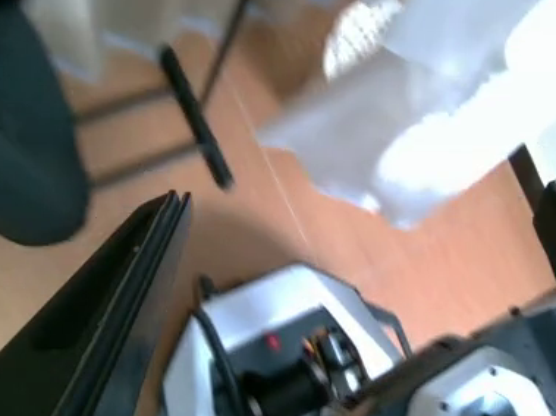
the spot at pixel (351, 340) observed depth - 1.0 m
the spot at pixel (188, 113) observed depth - 1.3 m
the spot at pixel (329, 383) observed depth - 1.0 m
the spot at pixel (232, 180) observed depth - 1.3 m
the spot at pixel (250, 198) observed depth - 1.3 m
